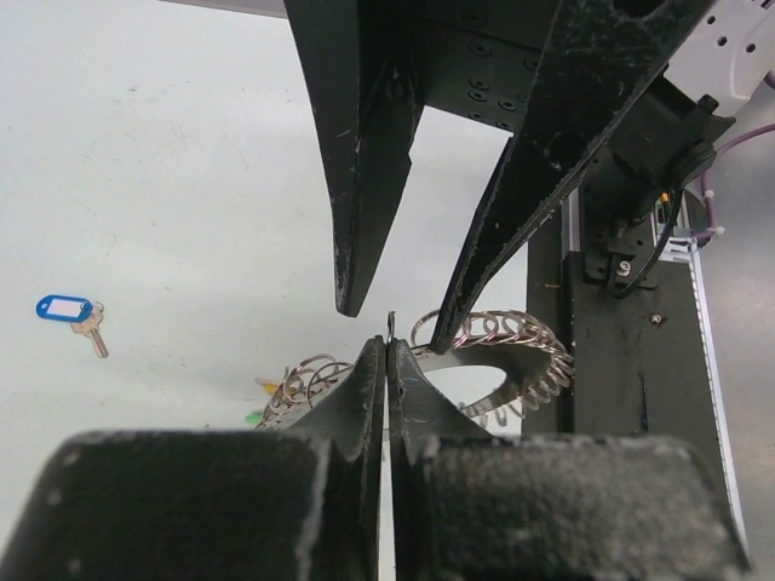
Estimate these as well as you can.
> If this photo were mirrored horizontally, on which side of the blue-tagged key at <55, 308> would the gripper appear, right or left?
left
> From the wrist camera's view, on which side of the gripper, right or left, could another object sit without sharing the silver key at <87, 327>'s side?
right
